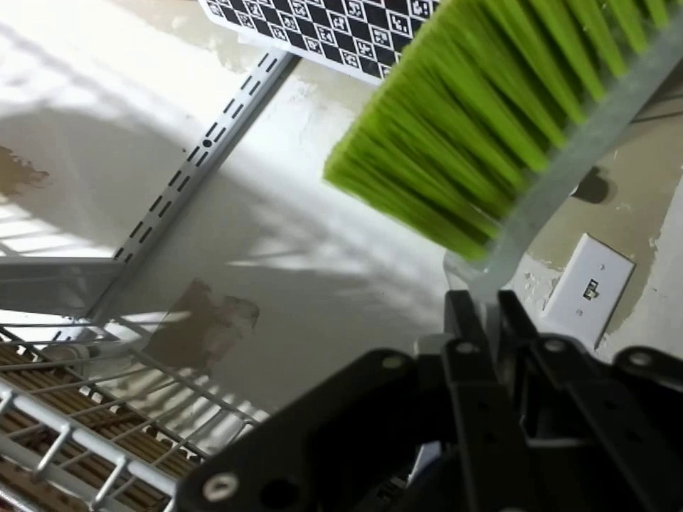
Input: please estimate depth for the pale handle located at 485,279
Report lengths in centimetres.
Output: 16.9
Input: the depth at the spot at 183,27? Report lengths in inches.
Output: 23.8
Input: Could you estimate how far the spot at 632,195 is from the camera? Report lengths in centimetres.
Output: 58.3
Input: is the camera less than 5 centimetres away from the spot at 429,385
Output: No
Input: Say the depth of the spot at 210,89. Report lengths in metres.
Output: 0.590
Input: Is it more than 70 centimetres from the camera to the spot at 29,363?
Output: No
